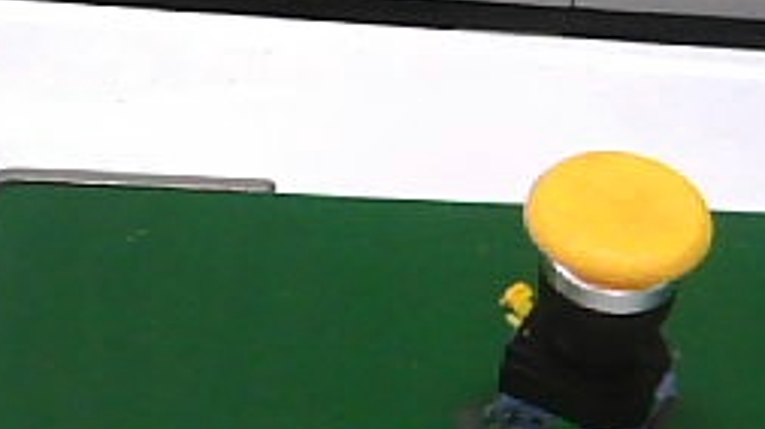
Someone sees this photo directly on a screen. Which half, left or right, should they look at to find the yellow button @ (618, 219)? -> Right.
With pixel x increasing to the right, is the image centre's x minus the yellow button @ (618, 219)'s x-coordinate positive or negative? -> Negative.
